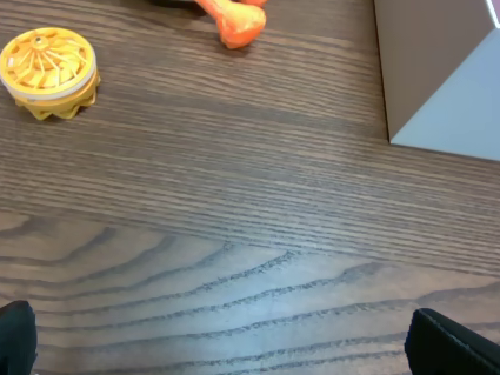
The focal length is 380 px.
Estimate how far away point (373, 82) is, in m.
0.261
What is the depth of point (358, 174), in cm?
22.7
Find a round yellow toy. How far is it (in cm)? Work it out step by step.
Position in the image: (48, 73)
Opposite edges: (26, 32), (77, 111)
Span in pixels = √((77 - 26)² + (111 - 32)²) = 94 px
Actual span ≈ 5.0 cm
Depth = focal length × actual span / span in pixels = 380 × 5.0 / 94 = 20.2 cm
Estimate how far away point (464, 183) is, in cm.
23.3
